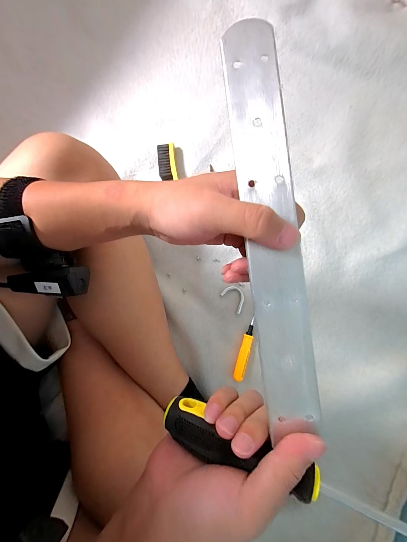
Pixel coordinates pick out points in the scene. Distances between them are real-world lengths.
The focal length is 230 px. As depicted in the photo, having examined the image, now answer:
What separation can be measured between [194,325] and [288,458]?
23.7 cm

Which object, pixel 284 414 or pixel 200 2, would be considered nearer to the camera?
pixel 284 414

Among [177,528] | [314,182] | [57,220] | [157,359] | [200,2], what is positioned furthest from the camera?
[200,2]

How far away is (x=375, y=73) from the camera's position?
1.489ft

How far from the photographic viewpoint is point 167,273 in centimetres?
38.3

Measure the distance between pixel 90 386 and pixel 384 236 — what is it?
19.55 inches

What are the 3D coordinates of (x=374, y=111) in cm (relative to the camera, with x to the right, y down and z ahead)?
(33.5, -31.4, 44.5)

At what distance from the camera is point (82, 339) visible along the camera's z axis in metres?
0.308

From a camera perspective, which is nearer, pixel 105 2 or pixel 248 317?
pixel 248 317

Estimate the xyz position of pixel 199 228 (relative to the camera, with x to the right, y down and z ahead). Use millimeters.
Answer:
(-2, -26, 137)

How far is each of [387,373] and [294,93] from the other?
0.525m

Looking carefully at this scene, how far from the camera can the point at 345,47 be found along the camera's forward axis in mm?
449

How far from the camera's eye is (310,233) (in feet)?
1.268

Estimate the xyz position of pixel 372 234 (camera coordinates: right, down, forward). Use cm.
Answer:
(28.5, -6.2, 38.3)

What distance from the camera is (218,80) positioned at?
1.474ft

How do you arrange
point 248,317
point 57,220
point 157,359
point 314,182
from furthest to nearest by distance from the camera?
point 314,182 > point 248,317 > point 157,359 > point 57,220

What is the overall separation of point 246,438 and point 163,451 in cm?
6.8

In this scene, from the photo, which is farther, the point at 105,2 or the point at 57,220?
the point at 105,2

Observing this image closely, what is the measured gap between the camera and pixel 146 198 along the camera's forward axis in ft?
0.540

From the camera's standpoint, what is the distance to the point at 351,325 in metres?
0.353

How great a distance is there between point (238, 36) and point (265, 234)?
0.410 ft

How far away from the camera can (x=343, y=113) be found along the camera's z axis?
0.442m

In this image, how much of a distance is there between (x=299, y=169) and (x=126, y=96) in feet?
1.197
